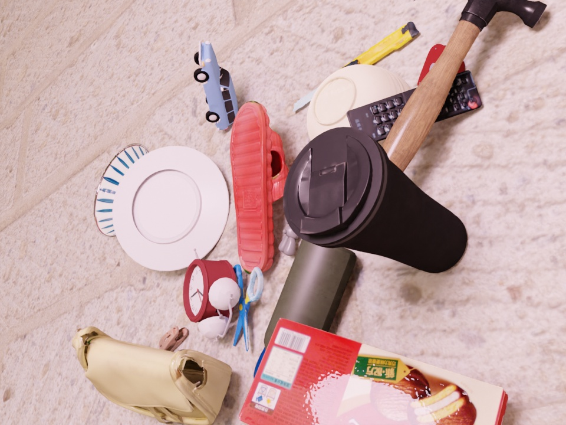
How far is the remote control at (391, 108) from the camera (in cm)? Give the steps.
Edges: (351, 126), (475, 85)
Physical size parallel to the image plane ~ 15.4 cm
Size in pixels = sqrt((475 - 351)**2 + (126 - 85)**2) = 131 px
Focal length ~ 540 px
Depth = focal length * physical size / size in pixels = 540 * 15.4 / 131 = 63.5 cm
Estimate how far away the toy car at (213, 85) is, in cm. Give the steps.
Edges: (201, 41), (227, 128)
Physical size parallel to the image plane ~ 14.6 cm
Size in pixels = sqrt((227 - 201)**2 + (128 - 41)**2) = 91 px
Depth = focal length * physical size / size in pixels = 540 * 14.6 / 91 = 86.6 cm
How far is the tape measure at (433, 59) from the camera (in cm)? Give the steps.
Edges: (417, 80), (465, 66)
Physical size parallel to the image plane ~ 6.1 cm
Size in pixels = sqrt((465 - 417)**2 + (80 - 66)**2) = 50 px
Depth = focal length * physical size / size in pixels = 540 * 6.1 / 50 = 65.9 cm
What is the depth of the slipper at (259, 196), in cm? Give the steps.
Edges: (252, 101), (265, 272)
Physical size parallel to the image plane ~ 24.6 cm
Size in pixels = sqrt((265 - 252)**2 + (272 - 101)**2) = 171 px
Depth = focal length * physical size / size in pixels = 540 * 24.6 / 171 = 77.7 cm
